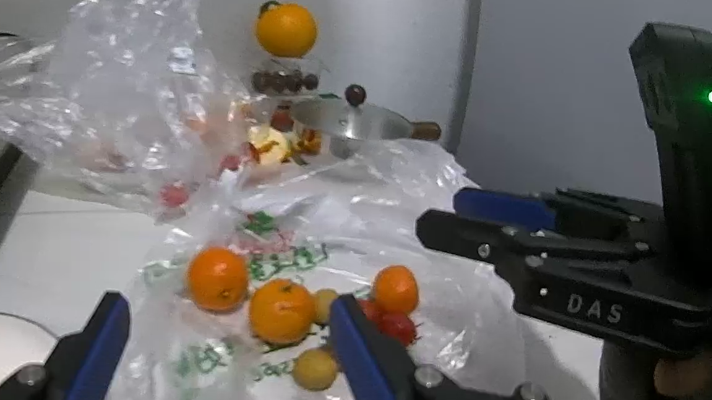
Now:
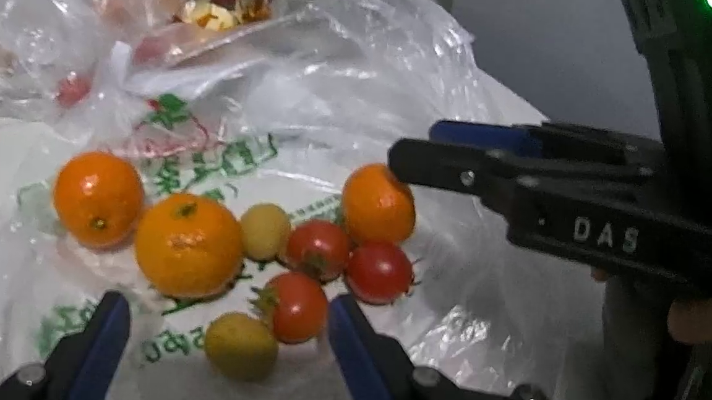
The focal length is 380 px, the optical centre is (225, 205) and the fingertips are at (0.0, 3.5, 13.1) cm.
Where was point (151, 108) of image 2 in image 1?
[247, 219]
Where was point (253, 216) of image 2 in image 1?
[320, 295]
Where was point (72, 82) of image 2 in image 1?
[177, 188]
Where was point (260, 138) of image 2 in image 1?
[316, 245]
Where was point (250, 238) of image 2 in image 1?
[318, 308]
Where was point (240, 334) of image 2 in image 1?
[317, 360]
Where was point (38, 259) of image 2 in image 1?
[169, 315]
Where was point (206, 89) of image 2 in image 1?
[287, 209]
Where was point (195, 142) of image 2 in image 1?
[275, 245]
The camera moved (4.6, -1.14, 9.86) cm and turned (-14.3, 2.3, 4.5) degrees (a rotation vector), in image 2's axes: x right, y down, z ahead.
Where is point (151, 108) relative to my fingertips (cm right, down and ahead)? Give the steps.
Match in image 1: (247, 219)
Lens distortion: small
Without the rotation = (247, 219) rotated by (14.3, -2.3, -4.5) degrees = (229, 122)
Disparity in x = 229 - 151 = 78 px
Pixels from centre = 229 - 225 = 4 px
Depth = (focal length × move right - pixels from centre × move ahead) / disparity = (380 × 4.6 - 4 × 9.86) / 78 = (1748 - 39.44) / 78 = 1708.56 / 78 = 21.9 cm
Right of the camera ≈ -4.4 cm
Down from the camera ≈ -5.8 cm
Offset = (right, down, depth) - fingertips = (-4.4, -5.8, 21.9) - (0.0, 3.5, 13.1) = (-4.4, -9.3, 8.8) cm
Between the fingers? no
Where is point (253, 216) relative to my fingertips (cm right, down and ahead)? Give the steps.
Match in image 1: (320, 295)
Lens distortion: too large to triangulate
Estimated depth ≈ 16.8 cm
Right of the camera = (x - centre x) × depth / focal length = (253 - 225) × 16.8 / 380 = 1.2 cm
Down from the camera = (y - centre y) × depth / focal length = (216 - 205) × 16.8 / 380 = 0.5 cm
Offset = (right, down, depth) - fingertips = (1.2, 0.5, 16.8) - (0.0, 3.5, 13.1) = (1.2, -3.0, 3.7) cm
Between the fingers? no
